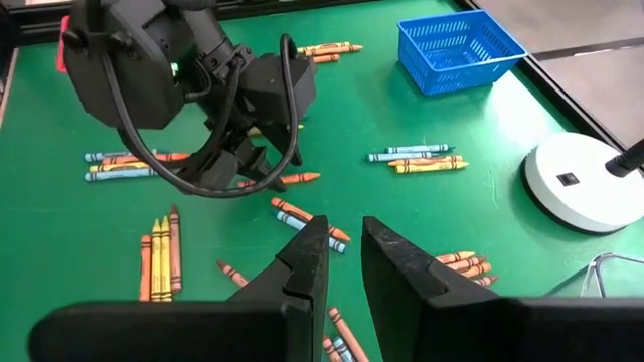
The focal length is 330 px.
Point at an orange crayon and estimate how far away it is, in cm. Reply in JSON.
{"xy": [280, 204], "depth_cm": 35.2}
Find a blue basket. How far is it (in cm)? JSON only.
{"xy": [459, 50], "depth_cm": 52.6}
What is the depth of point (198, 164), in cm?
26.6
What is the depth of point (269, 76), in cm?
26.1
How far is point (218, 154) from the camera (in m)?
0.269
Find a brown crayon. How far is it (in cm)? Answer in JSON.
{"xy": [334, 313], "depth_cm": 29.5}
